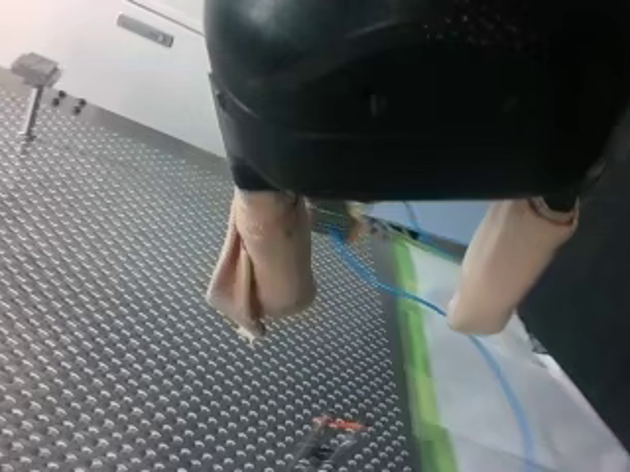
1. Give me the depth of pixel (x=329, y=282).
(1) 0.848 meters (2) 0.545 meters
(1) 0.848 meters
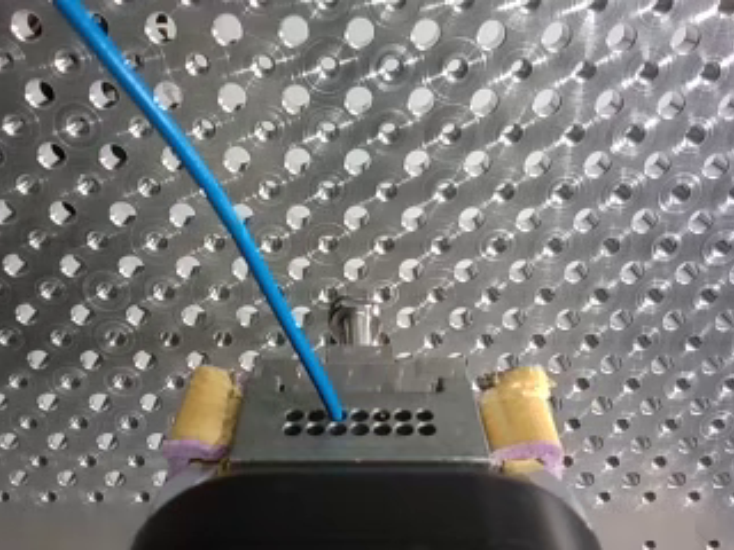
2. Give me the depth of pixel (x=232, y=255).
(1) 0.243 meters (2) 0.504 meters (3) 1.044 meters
(1) 0.243 meters
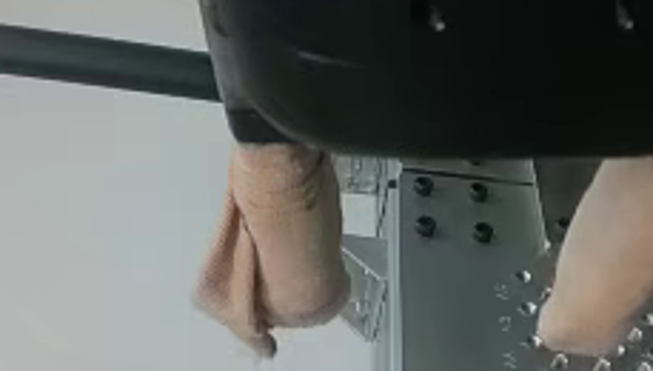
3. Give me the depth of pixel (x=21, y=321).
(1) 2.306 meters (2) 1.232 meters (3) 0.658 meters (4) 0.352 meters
(2) 1.232 meters
